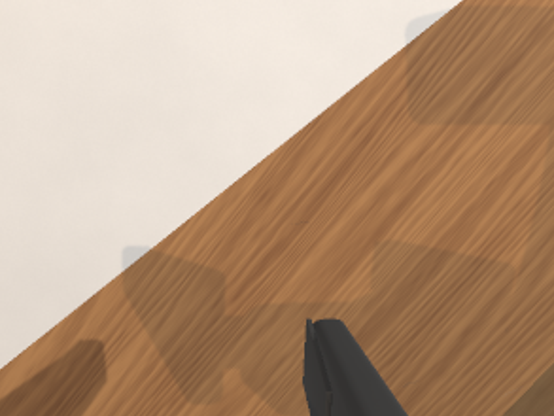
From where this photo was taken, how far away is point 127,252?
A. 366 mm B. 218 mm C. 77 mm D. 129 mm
B
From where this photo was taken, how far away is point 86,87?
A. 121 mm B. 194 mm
B
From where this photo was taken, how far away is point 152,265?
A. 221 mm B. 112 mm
A
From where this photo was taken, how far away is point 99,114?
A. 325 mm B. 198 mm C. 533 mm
B
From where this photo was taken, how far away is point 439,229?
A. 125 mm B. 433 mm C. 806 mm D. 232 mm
D
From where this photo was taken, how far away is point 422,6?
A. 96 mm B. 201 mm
B
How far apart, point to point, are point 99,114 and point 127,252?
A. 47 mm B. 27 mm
A
